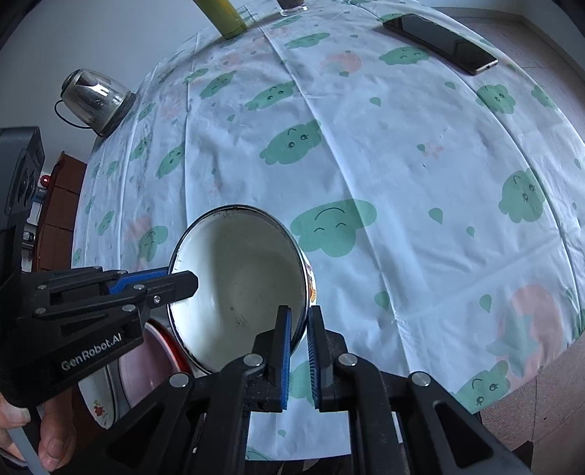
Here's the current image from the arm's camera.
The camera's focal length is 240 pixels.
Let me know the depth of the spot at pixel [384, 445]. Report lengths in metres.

0.038

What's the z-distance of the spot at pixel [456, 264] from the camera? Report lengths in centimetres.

14.4

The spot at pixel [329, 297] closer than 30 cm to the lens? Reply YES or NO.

YES

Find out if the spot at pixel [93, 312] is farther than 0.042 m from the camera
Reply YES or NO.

YES

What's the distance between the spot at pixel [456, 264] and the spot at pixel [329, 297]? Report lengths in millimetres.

100

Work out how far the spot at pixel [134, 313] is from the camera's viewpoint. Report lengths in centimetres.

8.6

